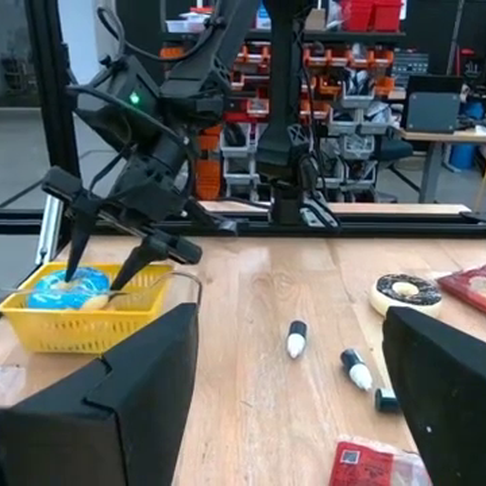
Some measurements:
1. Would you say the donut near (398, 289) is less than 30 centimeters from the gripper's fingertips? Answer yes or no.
no
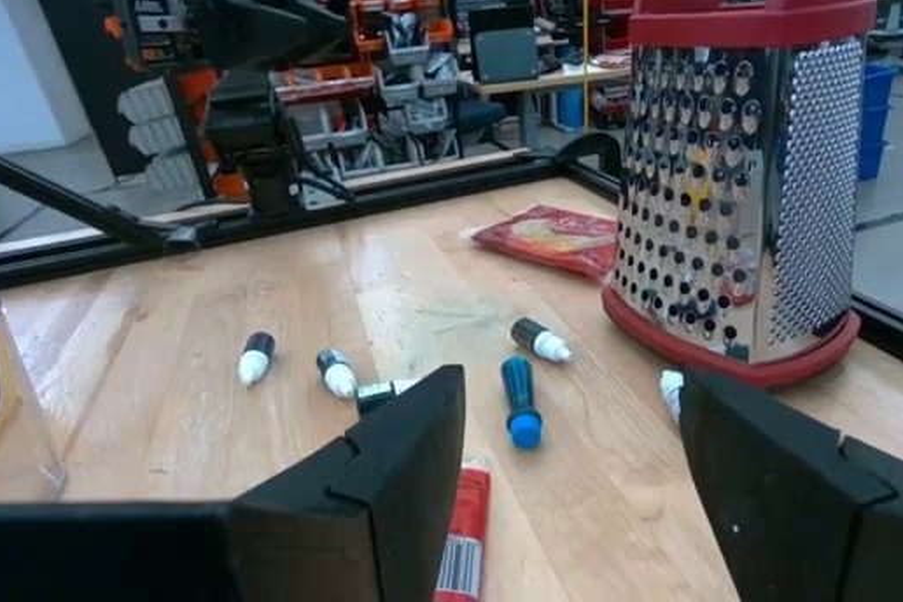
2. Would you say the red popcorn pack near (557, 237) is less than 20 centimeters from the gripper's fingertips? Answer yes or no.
no
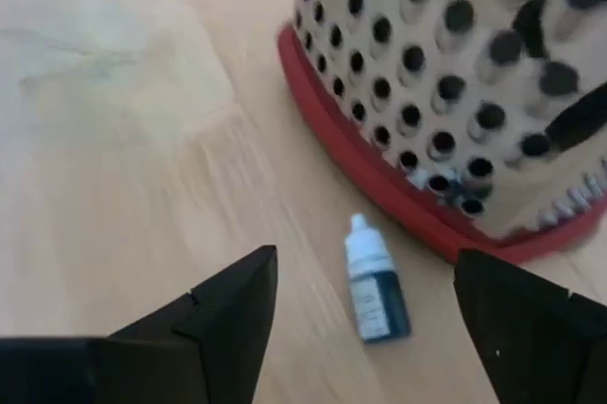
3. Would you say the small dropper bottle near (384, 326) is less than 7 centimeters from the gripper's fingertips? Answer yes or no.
yes
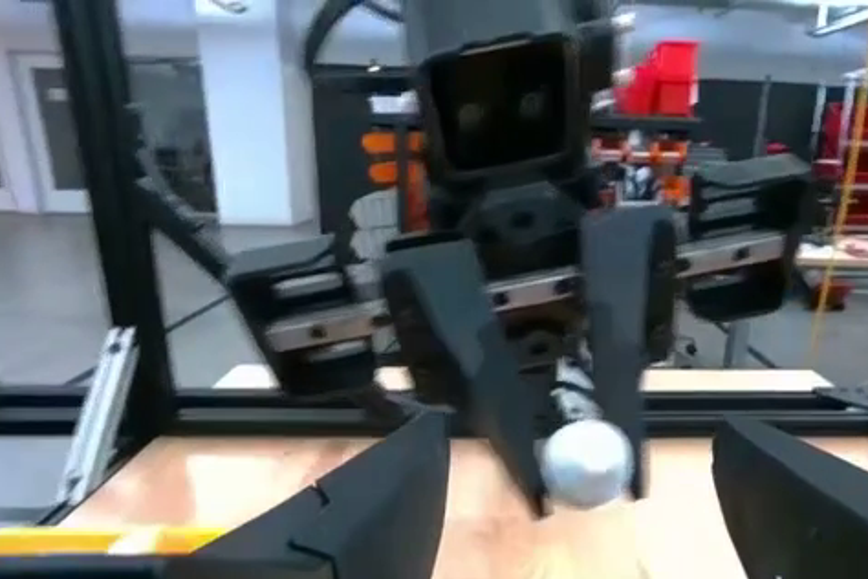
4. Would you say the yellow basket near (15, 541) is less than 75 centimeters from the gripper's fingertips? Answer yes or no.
yes
